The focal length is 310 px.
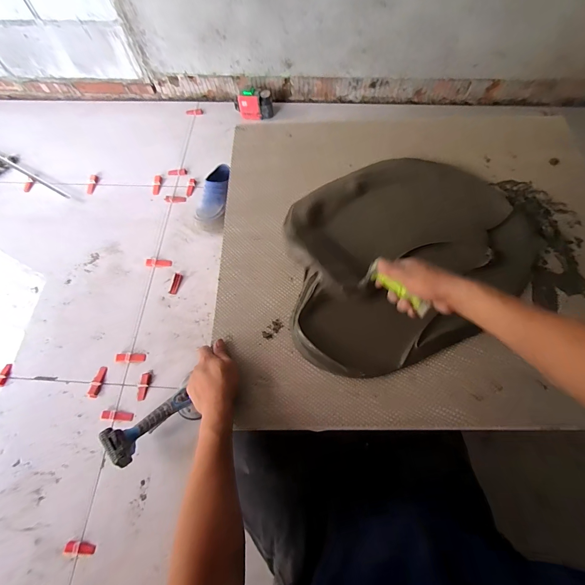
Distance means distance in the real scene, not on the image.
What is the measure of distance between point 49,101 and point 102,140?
0.890 ft

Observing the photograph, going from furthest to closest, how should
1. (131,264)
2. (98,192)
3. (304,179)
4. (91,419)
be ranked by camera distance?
(98,192) → (131,264) → (91,419) → (304,179)

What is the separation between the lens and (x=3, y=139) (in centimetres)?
145.9

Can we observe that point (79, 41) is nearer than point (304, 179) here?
No

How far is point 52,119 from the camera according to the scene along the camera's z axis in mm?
1581

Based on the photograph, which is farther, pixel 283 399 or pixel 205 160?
pixel 205 160

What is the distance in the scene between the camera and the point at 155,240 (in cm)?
112.9

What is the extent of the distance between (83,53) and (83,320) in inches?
44.46

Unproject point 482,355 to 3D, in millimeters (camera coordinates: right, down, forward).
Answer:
(355, 117, 579)

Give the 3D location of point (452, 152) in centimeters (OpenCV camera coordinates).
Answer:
(39.5, -34.7, 76.9)

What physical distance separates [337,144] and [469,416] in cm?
66.6

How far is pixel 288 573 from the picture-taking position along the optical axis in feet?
1.59

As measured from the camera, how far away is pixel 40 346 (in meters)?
0.98

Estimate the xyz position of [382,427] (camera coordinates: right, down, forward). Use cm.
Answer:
(15.4, 23.2, 53.2)

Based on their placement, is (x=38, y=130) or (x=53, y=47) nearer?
(x=53, y=47)

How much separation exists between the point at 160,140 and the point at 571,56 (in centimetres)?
177.4

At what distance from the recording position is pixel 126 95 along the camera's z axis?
1420mm

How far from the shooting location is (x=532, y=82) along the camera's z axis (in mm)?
1236

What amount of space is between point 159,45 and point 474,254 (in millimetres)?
1390

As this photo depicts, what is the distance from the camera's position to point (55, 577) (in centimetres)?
72.8

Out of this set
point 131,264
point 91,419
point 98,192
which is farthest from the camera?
point 98,192

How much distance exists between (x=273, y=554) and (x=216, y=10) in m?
1.55

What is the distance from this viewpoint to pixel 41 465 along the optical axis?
32.01 inches
